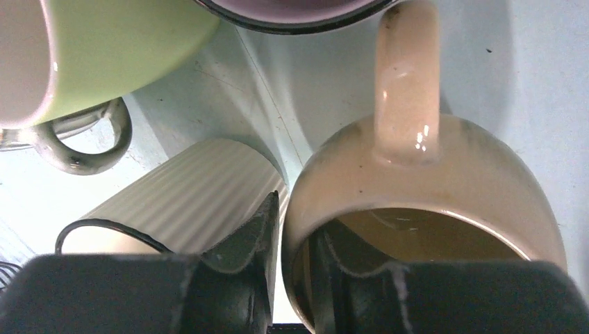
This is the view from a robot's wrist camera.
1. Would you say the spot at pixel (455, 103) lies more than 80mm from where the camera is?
Yep.
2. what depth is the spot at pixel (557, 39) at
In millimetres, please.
Roughly 124mm.
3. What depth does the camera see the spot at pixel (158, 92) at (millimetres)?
Roughly 195mm.
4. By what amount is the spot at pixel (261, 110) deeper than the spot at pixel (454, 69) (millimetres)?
Roughly 40mm.
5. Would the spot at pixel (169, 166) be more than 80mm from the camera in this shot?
Yep.
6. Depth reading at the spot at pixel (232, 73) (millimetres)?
Roughly 174mm.
